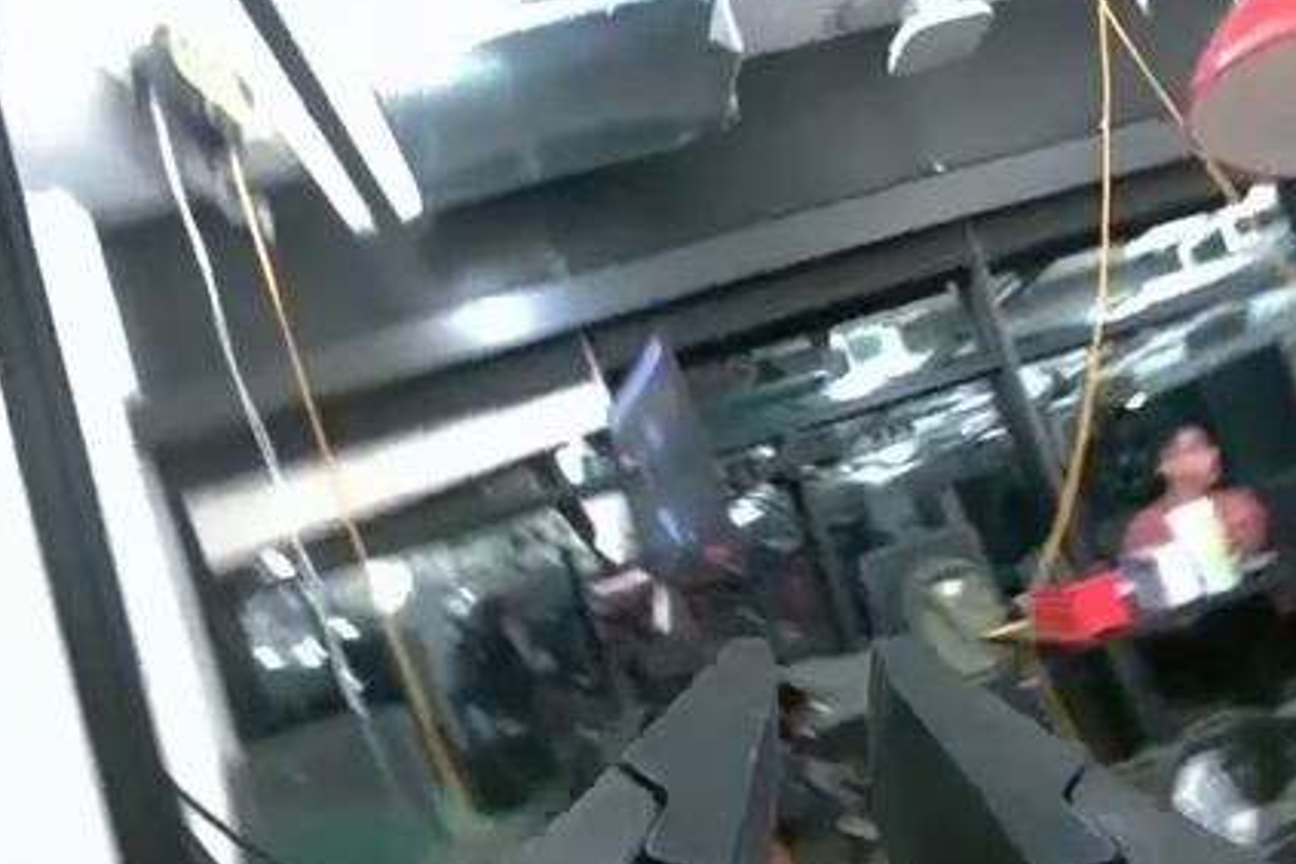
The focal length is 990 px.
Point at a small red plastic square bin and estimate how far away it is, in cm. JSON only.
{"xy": [1080, 611], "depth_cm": 248.3}
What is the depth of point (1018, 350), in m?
3.72
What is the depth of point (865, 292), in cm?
372.3
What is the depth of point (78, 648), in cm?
70.1
